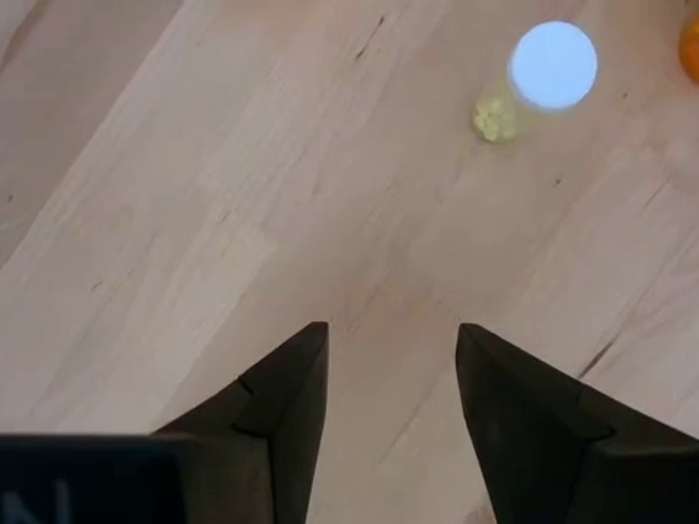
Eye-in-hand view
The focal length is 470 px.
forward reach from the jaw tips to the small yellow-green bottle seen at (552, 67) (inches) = 2.3
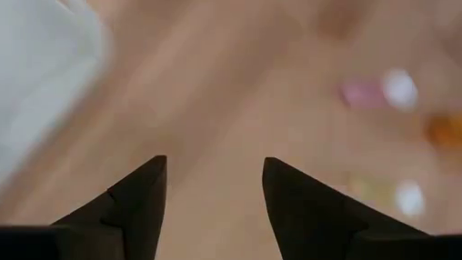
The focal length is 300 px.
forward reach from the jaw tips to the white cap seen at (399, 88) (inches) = 5.9
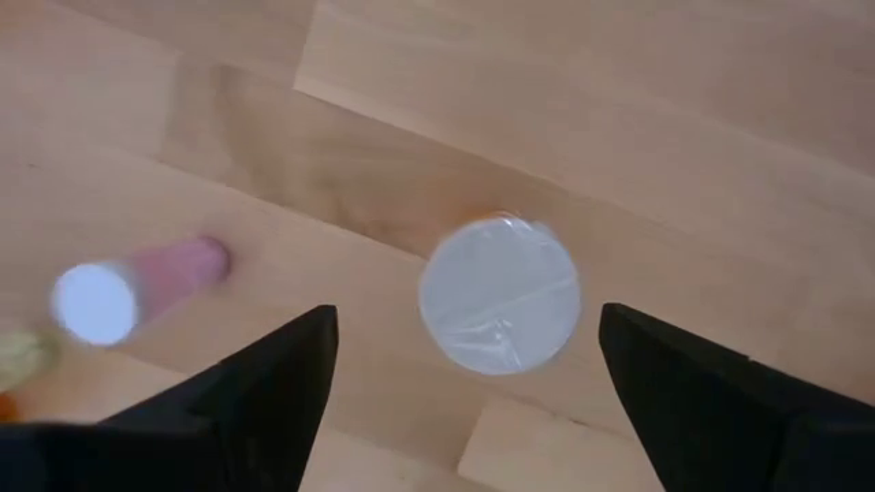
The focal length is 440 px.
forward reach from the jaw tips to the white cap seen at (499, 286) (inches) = 0.6
